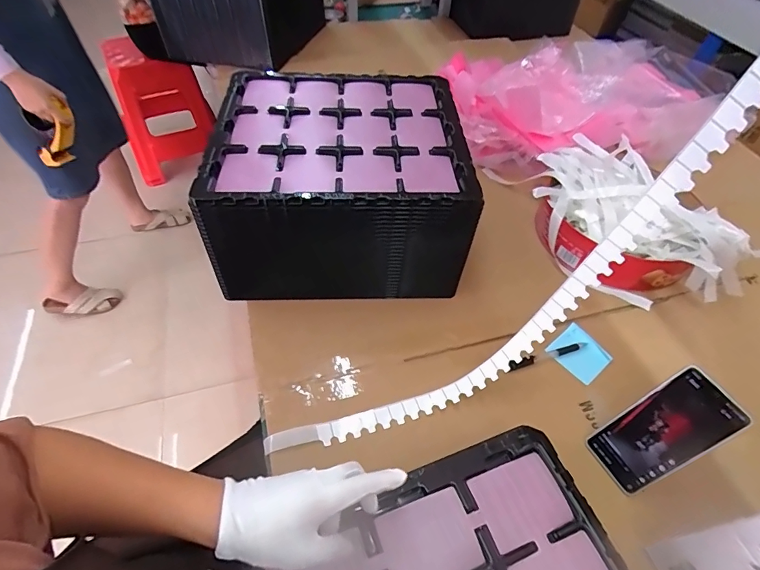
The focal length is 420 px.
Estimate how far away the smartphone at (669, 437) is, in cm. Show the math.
Edges: (609, 473), (725, 392)
Actual size parallel to the image plane: about 16.9 cm
Size in the image = sqrt((725 - 609)^2 + (473 - 392)^2) = 141 px
Distance from the camera = focal length * actual size / size in the image = 420 * 16.9 / 141 = 50.3 cm
